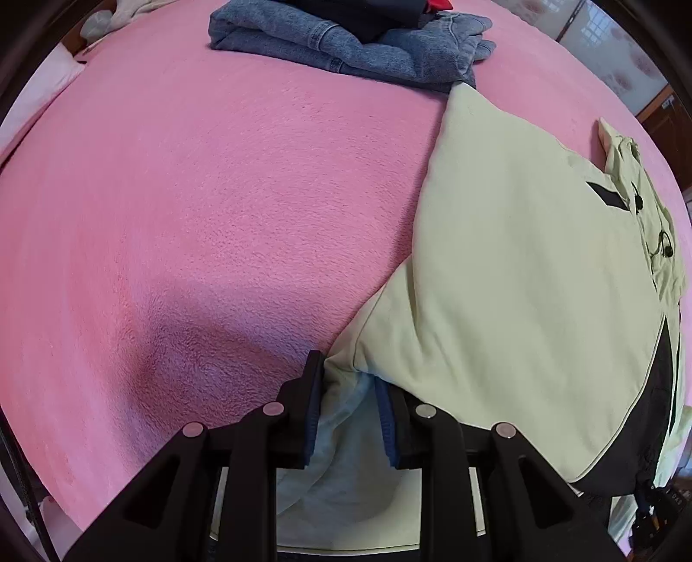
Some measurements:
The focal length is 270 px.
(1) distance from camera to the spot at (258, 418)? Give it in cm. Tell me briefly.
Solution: Looking through the camera, the spot at (258, 418) is about 6.6 centimetres away.
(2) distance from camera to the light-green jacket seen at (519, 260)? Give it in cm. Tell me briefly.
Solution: Looking through the camera, the light-green jacket seen at (519, 260) is about 12.8 centimetres away.
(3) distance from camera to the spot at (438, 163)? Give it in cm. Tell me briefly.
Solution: Looking through the camera, the spot at (438, 163) is about 14.0 centimetres away.
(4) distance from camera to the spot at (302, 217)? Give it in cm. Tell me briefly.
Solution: Looking through the camera, the spot at (302, 217) is about 13.6 centimetres away.
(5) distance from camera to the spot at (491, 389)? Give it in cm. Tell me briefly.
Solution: Looking through the camera, the spot at (491, 389) is about 10.6 centimetres away.
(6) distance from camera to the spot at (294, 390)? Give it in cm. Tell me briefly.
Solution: Looking through the camera, the spot at (294, 390) is about 8.2 centimetres away.
